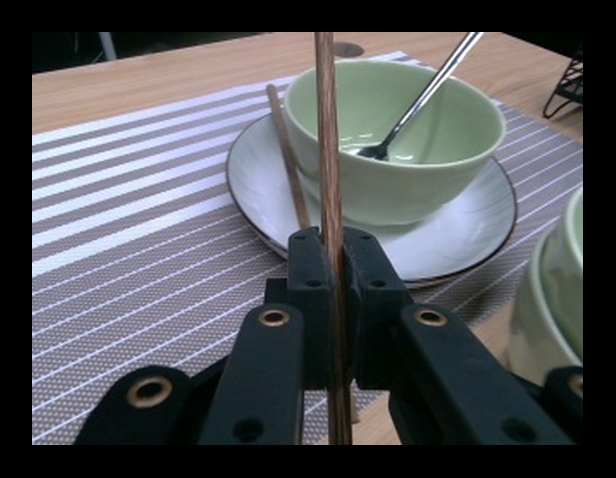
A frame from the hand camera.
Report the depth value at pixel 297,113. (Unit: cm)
22.6 centimetres or so.

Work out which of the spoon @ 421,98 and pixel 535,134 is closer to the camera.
Pretty sure it's the spoon @ 421,98.

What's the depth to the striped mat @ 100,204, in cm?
Roughly 24.0 centimetres.

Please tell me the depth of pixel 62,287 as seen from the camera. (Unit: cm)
19.5 centimetres or so.

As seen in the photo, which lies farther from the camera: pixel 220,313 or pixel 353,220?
Pixel 353,220 is more distant.

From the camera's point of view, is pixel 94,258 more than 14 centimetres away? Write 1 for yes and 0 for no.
1

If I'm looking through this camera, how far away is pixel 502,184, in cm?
About 24.0 centimetres.

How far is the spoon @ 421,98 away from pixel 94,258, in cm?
About 22.3 centimetres apart.

